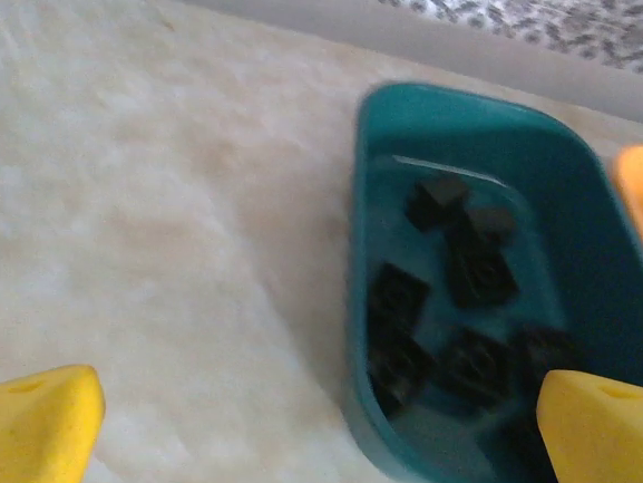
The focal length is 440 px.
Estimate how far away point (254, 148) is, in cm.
32.2
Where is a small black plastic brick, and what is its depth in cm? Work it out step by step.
Pixel: (474, 364)
Edge pixels: (463, 397), (492, 339)
Apparent size = √((492 - 463)² + (397 - 339)²) = 65 px
Real size ≈ 3.5 cm
Depth = focal length × real size / apparent size = 440 × 3.5 / 65 = 23.7 cm
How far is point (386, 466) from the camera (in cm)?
18.3
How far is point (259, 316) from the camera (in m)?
0.245
